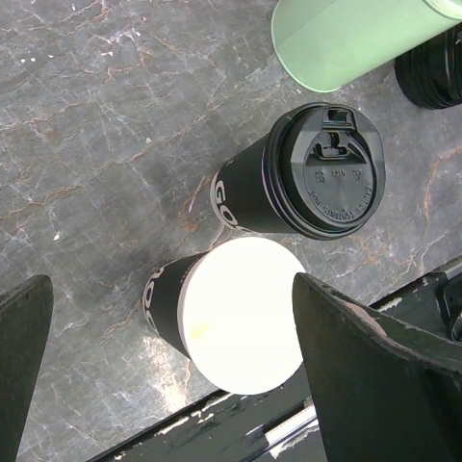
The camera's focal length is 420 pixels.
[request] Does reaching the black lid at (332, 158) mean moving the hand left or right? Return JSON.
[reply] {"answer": "right"}
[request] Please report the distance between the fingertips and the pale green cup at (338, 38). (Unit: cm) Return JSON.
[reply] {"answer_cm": 29.5}
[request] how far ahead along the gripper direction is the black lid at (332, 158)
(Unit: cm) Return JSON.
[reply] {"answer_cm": 12.0}
